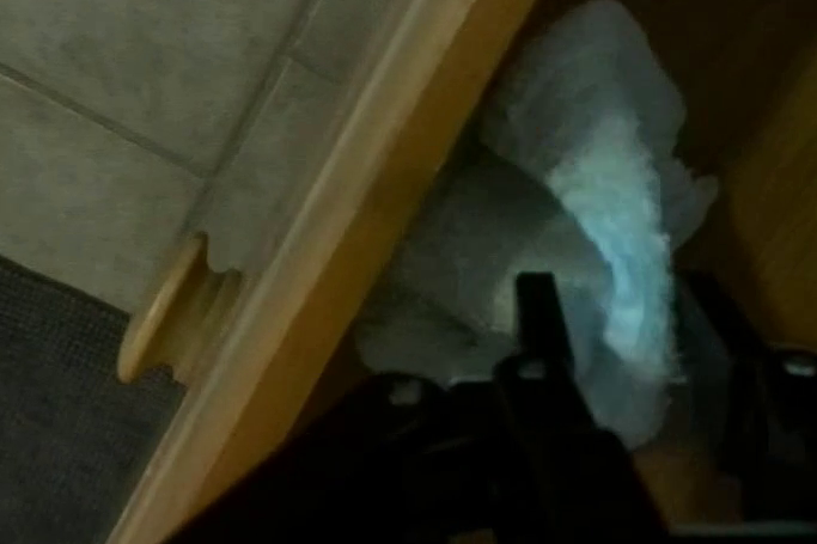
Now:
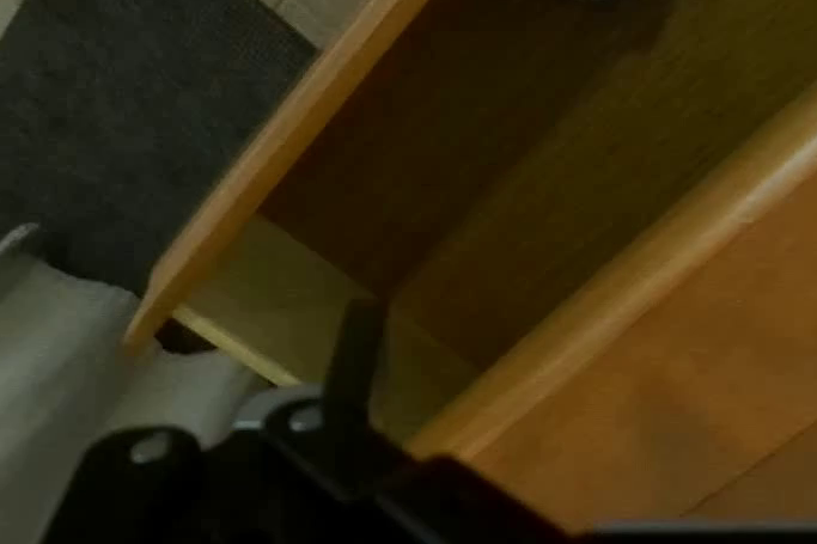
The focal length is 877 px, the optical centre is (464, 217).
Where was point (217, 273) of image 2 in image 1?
out of view
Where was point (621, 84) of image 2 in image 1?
hidden
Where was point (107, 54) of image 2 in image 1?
out of view
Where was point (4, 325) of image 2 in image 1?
out of view
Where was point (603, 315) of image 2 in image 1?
out of view
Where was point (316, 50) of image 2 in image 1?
hidden
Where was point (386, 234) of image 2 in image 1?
out of view
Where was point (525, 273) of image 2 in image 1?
out of view
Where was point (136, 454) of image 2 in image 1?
on the gripper
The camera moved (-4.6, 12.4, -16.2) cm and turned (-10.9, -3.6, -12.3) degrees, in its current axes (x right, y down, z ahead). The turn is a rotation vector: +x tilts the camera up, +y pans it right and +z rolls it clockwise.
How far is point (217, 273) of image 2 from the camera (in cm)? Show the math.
In image 1: out of view, so can't triangulate
Estimated depth ≈ 49.2 cm
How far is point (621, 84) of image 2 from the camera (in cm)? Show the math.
In image 1: hidden, so can't triangulate
Estimated depth ≈ 52.2 cm
